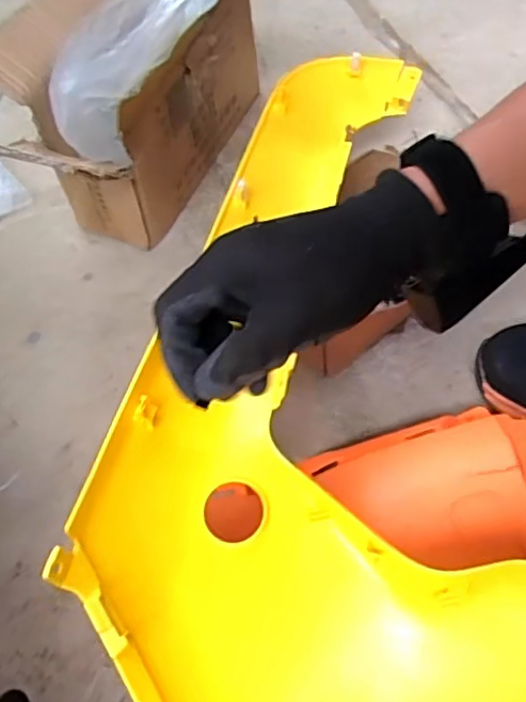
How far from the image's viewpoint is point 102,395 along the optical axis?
607 mm

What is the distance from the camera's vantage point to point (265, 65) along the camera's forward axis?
2.716ft

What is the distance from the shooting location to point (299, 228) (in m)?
0.29

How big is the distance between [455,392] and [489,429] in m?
0.09

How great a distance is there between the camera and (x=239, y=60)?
0.70 m

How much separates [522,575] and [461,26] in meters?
0.76

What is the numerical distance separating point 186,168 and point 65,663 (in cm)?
48.6

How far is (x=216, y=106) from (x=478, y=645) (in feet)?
1.92

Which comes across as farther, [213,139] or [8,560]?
[213,139]

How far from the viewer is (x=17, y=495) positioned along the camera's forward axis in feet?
1.88

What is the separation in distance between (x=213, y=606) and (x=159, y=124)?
42.5cm

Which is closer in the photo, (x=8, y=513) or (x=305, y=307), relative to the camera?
(x=305, y=307)

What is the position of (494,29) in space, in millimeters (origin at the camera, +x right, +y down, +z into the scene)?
(327, -455, 804)

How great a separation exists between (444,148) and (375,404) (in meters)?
0.33

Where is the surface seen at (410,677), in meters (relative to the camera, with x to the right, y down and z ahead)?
(0.090, 0.197, 0.370)

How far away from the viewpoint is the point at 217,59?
2.015ft

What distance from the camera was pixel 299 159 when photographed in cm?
59.6

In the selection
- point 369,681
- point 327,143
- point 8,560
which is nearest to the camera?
point 369,681

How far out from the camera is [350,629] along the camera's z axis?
38.1cm

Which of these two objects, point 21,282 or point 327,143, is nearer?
point 327,143

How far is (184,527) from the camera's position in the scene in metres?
0.41

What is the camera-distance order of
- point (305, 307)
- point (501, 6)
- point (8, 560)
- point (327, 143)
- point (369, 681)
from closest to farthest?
point (305, 307) → point (369, 681) → point (8, 560) → point (327, 143) → point (501, 6)

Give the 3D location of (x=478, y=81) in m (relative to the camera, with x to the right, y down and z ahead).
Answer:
(0.289, -0.362, 0.769)
